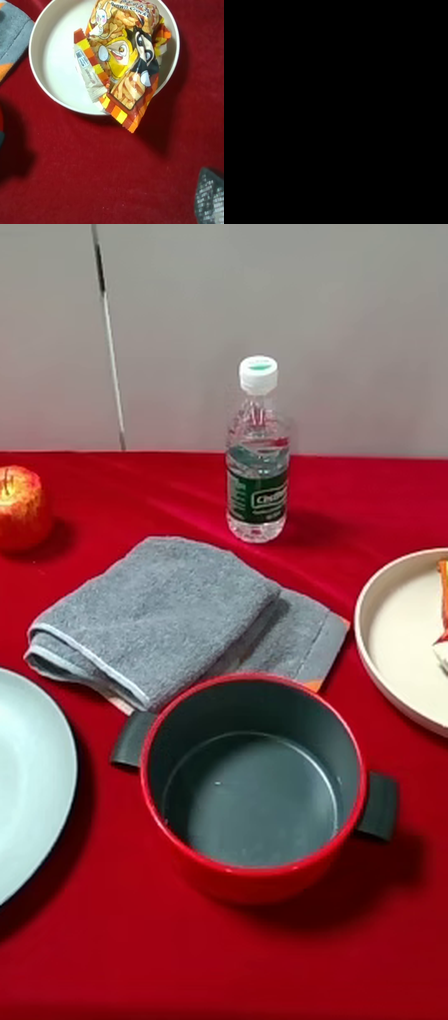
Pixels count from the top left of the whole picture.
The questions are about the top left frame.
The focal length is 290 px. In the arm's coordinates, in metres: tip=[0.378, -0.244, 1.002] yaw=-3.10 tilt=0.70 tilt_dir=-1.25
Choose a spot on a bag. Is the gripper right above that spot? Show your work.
Bag: at (125, 53)
Going straight down, the gripper lands at: (123, 198)
Gap right in the picture: about 0.015 m
Gap up in the picture: about 0.188 m
Picture right, in the arm's axes = (cos(yaw), sin(yaw)) = (cos(-3.10), sin(-3.10)) = (-0.999, -0.042)
Picture up, in the arm's axes = (-sin(yaw), cos(yaw)) = (0.042, -0.999)
Move = gap right * picture right + gap up * picture up = 0.015 * (-0.999, -0.042) + 0.188 * (0.042, -0.999) = (-0.007, -0.188) m
Target = tip + move = (0.378, -0.244) + (-0.007, -0.188) = (0.371, -0.432) m
Length of the move = sqrt((-0.007)^2 + (-0.188)^2) = 0.188 m
Lined up (within 0.02 m)? 0.188 >= 0.02, so no
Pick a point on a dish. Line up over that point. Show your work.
Dish: at (52, 53)
Going straight down, the gripper lands at: (123, 198)
Gap right in the picture: about -0.095 m
Gap up in the picture: about 0.215 m
Picture right, in the arm's axes = (cos(yaw), sin(yaw)) = (cos(-3.10), sin(-3.10)) = (-0.999, -0.042)
Picture up, in the arm's axes = (-sin(yaw), cos(yaw)) = (0.042, -0.999)
Move = gap right * picture right + gap up * picture up = -0.095 * (-0.999, -0.042) + 0.215 * (0.042, -0.999) = (0.104, -0.211) m
Target = tip + move = (0.378, -0.244) + (0.104, -0.211) = (0.482, -0.455) m
Length of the move = sqrt(0.104^2 + (-0.211)^2) = 0.235 m
Lined up to begin with (within 0.02 m)? 0.235 >= 0.02, so no
